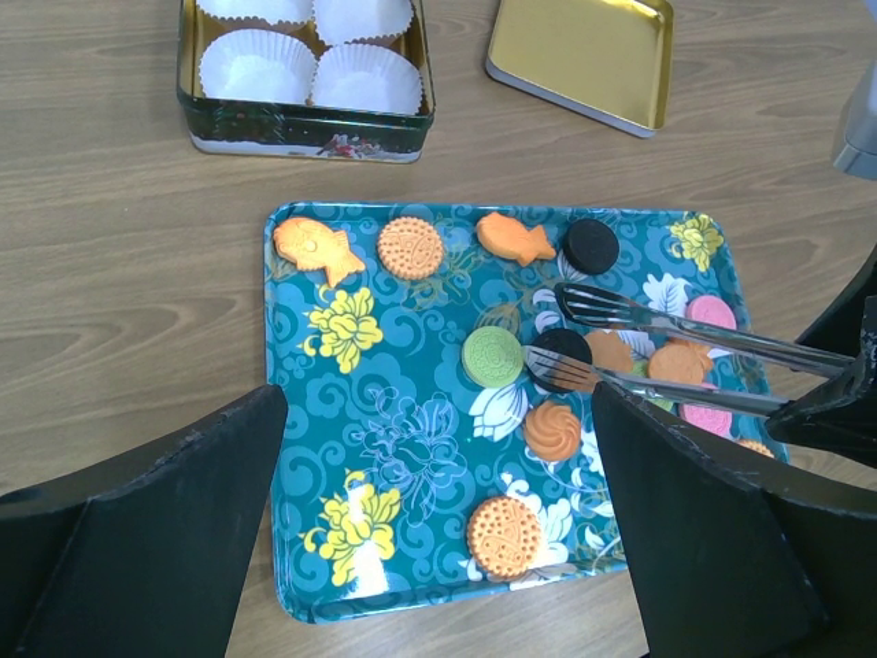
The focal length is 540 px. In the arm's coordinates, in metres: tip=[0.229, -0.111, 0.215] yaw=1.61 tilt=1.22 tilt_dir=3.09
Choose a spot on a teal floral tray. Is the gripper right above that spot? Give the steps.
Teal floral tray: pixel (370, 453)
Going straight down, the gripper lands at: (364, 465)
Error right in the picture ≈ 0.004 m
Error up in the picture ≈ 0.008 m
Picture right, in the arm's axes = (cos(yaw), sin(yaw)) = (cos(1.61), sin(1.61)) = (-0.039, 0.999)
Picture up, in the arm's axes = (-sin(yaw), cos(yaw)) = (-0.999, -0.039)
Move = error right * picture right + error up * picture up = 0.004 * (-0.039, 0.999) + 0.008 * (-0.999, -0.039) = (-0.008, 0.004) m
Goal = tip + move = (0.229, -0.111) + (-0.008, 0.004) = (0.221, -0.107) m
Length of the move = sqrt((-0.008)^2 + 0.004^2) = 0.009 m
Lined up (within 0.02 m)? 0.009 < 0.02, so yes
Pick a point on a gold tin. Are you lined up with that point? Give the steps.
Gold tin: pixel (309, 130)
Going straight down, the gripper lands at: (364, 465)
Error right in the picture ≈ -0.049 m
Error up in the picture ≈ 0.221 m
Picture right, in the arm's axes = (cos(yaw), sin(yaw)) = (cos(1.61), sin(1.61)) = (-0.039, 0.999)
Picture up, in the arm's axes = (-sin(yaw), cos(yaw)) = (-0.999, -0.039)
Move = error right * picture right + error up * picture up = -0.049 * (-0.039, 0.999) + 0.221 * (-0.999, -0.039) = (-0.219, -0.058) m
Goal = tip + move = (0.229, -0.111) + (-0.219, -0.058) = (0.010, -0.169) m
Length of the move = sqrt((-0.219)^2 + (-0.058)^2) = 0.227 m
Lined up (within 0.02 m)? 0.227 >= 0.02, so no
